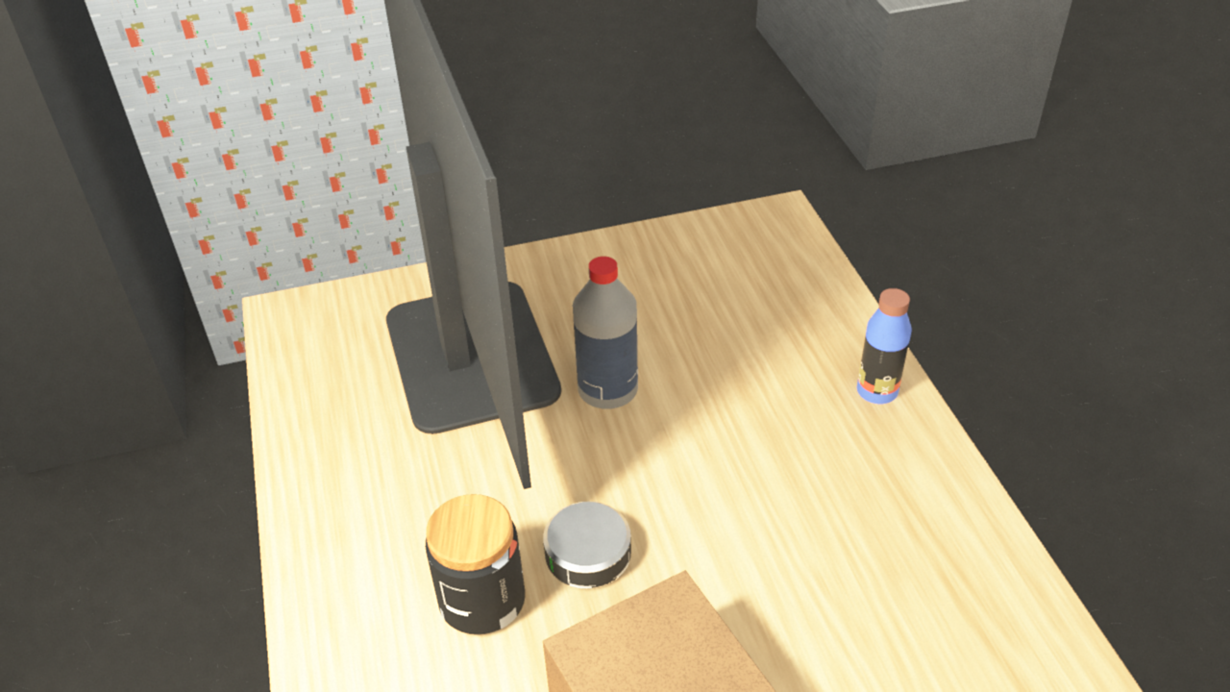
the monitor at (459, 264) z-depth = 118.8 cm
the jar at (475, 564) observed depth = 100.5 cm
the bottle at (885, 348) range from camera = 122.3 cm
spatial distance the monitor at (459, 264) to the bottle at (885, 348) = 45.5 cm
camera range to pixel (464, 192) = 99.5 cm
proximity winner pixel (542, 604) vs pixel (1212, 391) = Pixel (542, 604)
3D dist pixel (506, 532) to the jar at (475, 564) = 4.0 cm
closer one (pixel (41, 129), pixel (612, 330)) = Pixel (612, 330)
